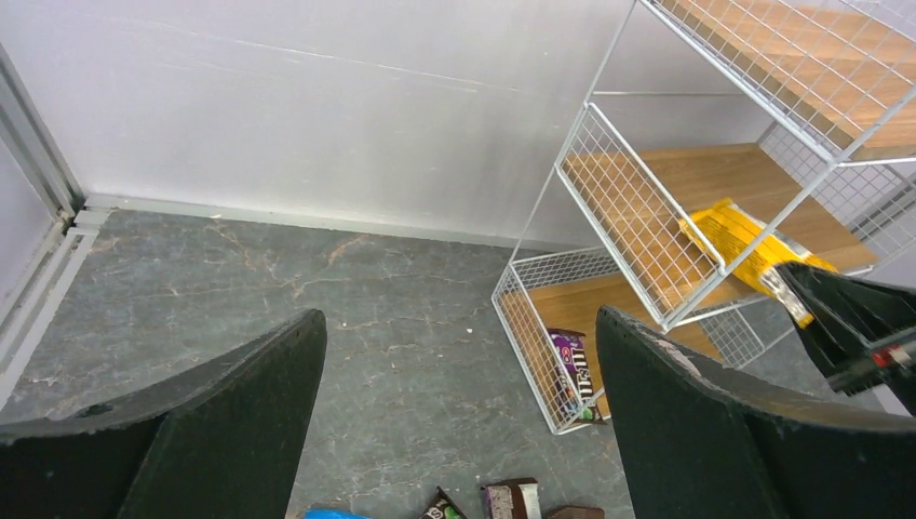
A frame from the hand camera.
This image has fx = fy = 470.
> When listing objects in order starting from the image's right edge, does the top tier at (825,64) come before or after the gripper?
Before.
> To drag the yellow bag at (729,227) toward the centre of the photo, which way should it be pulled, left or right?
Left.
